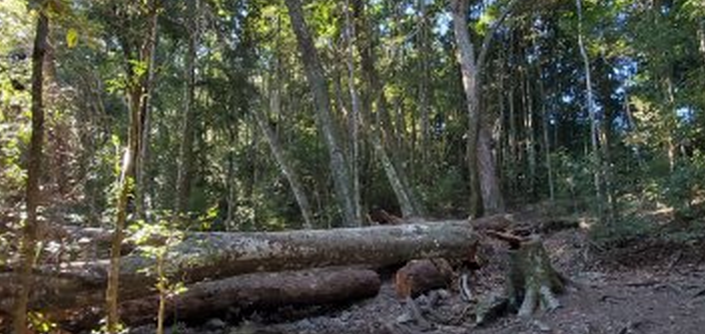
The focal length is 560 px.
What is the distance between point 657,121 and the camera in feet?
37.0

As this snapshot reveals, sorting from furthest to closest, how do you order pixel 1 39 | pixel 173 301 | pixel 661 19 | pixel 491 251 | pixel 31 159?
pixel 661 19, pixel 491 251, pixel 173 301, pixel 1 39, pixel 31 159

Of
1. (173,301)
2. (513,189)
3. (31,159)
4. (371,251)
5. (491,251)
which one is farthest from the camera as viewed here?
(513,189)

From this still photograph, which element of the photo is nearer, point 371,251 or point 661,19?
point 371,251

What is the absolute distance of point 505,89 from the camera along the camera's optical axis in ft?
89.6

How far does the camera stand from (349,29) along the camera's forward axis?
14.1 meters

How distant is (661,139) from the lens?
10996 millimetres

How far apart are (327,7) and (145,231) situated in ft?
47.7

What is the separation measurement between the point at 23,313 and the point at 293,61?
72.8 ft

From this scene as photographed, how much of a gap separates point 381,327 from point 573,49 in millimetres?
24221

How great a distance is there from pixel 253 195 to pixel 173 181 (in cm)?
303

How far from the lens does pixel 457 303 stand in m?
7.20

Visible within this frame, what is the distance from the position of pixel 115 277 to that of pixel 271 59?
70.1 ft

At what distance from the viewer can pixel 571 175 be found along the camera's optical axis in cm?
1088

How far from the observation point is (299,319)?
6960mm

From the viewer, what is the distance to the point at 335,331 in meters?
6.38

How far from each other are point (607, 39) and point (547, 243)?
5257 mm

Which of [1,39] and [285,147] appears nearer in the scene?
[1,39]

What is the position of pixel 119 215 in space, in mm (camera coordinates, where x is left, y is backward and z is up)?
(1033, -2544, -210)

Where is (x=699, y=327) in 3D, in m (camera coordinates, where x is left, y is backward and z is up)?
(-3.25, -5.19, -1.49)

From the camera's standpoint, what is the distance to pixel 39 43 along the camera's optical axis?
2.63 m

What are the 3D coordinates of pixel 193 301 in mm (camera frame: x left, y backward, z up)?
(1760, -6381, -1483)
